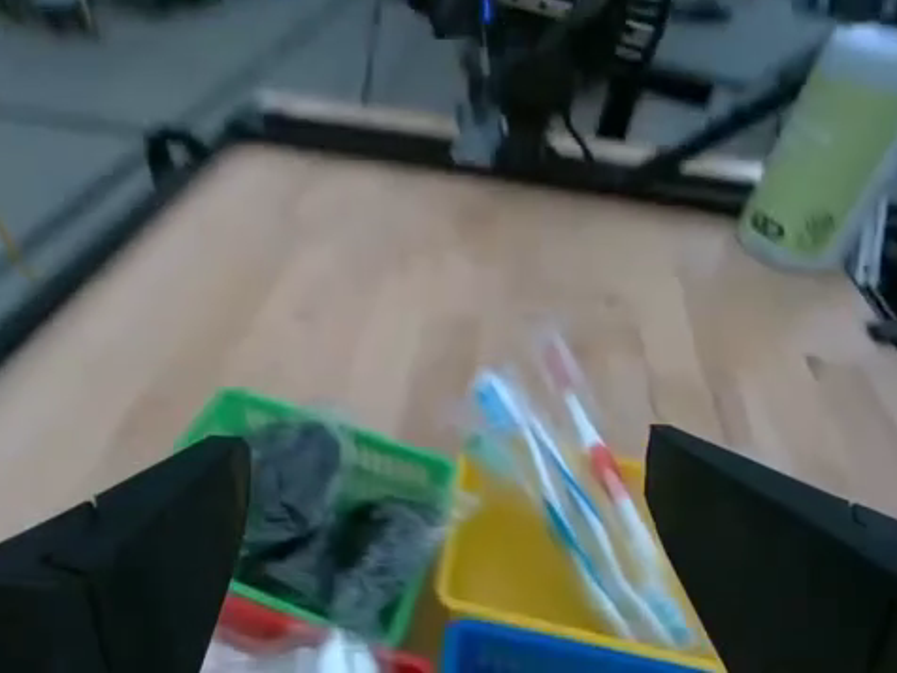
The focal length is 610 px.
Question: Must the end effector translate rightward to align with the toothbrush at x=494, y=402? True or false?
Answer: true

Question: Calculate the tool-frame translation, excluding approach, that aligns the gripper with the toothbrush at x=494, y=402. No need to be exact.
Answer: right 0.05m, then down 0.09m

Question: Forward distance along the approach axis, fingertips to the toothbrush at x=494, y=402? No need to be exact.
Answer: 0.21m

